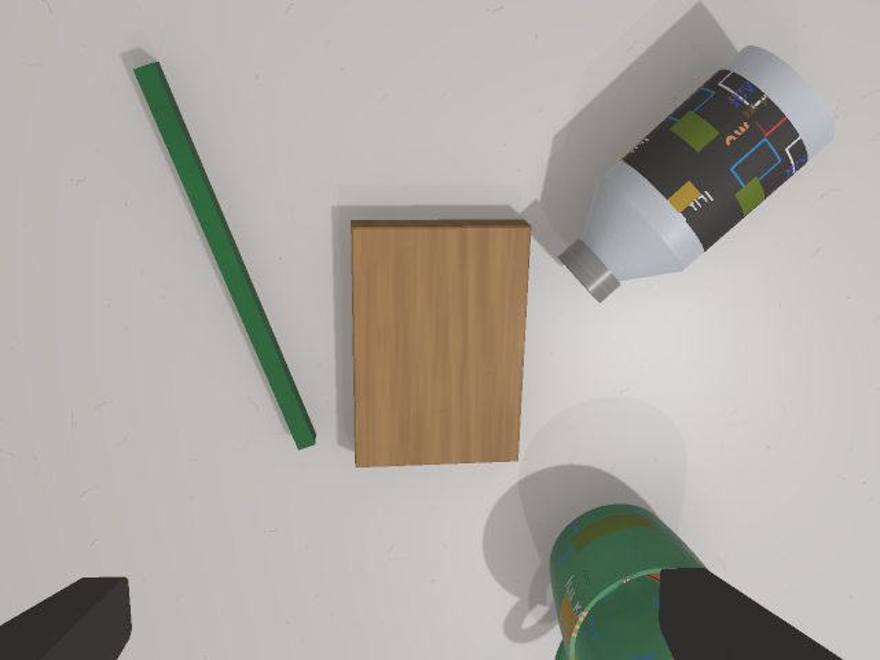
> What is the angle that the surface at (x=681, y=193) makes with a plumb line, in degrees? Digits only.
70
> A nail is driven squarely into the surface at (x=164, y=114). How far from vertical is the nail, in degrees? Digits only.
1
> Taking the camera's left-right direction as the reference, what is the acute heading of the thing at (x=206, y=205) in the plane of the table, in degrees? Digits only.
72
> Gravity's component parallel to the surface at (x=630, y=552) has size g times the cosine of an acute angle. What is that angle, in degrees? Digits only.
3
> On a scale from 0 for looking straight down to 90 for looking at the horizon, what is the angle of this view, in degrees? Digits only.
20
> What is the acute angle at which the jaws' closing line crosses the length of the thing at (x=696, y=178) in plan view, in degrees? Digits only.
42
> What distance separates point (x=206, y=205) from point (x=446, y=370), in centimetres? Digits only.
13.9
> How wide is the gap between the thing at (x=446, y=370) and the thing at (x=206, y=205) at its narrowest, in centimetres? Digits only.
2.0
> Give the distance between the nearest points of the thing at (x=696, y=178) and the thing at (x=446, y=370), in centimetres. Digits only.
1.3
